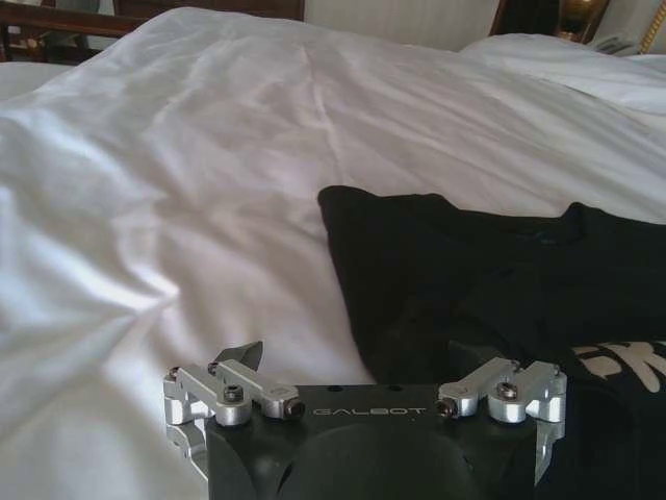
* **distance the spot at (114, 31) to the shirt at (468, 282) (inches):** 56.4
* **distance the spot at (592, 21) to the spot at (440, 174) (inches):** 91.5
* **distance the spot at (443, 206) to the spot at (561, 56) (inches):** 41.9
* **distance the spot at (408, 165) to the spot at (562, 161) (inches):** 10.0
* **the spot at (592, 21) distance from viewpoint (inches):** 83.2
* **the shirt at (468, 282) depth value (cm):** 29.3
